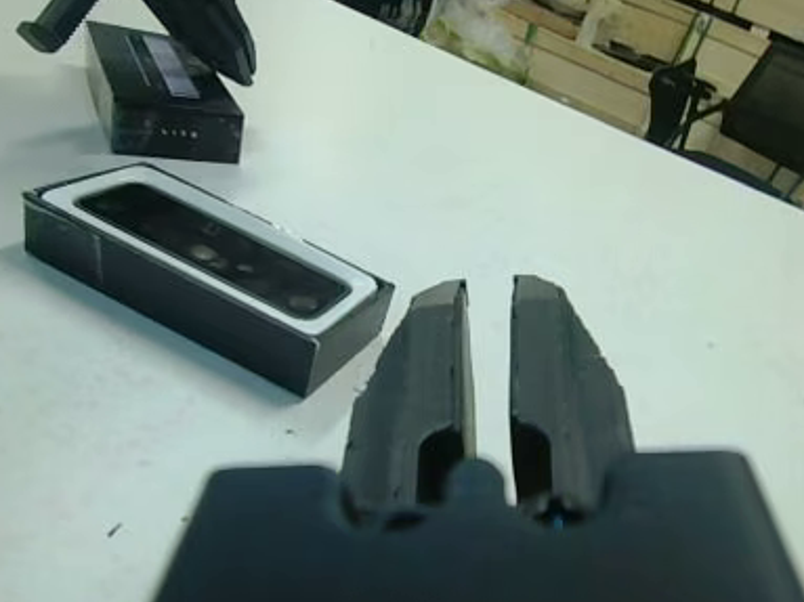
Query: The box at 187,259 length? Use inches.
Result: 4.3 inches
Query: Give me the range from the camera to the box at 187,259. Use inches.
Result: 7.5 inches
